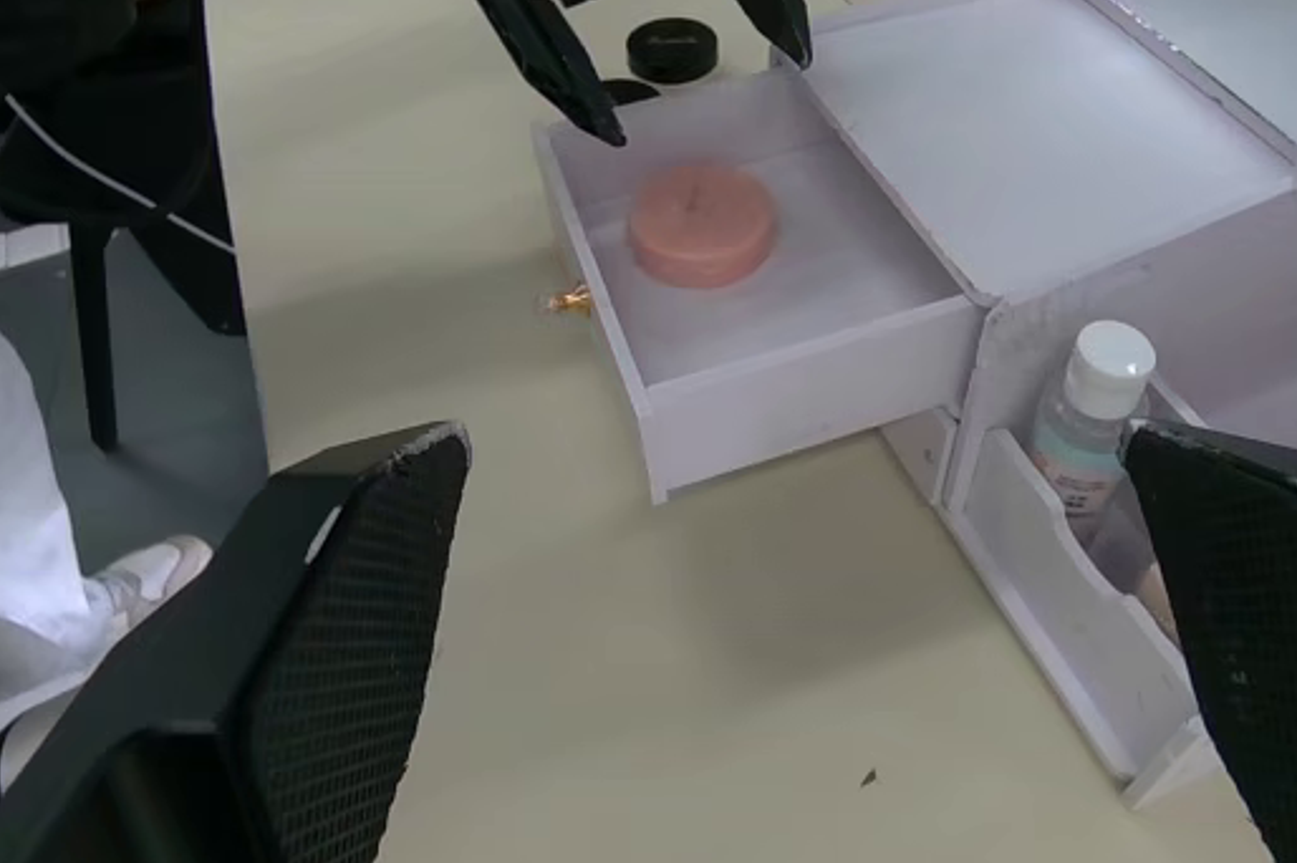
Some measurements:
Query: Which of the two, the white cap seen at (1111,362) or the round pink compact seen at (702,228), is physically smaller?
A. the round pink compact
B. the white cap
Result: B
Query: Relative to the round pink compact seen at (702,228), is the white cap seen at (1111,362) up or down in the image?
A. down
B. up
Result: A
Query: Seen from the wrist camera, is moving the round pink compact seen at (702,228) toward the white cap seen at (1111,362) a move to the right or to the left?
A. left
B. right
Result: B
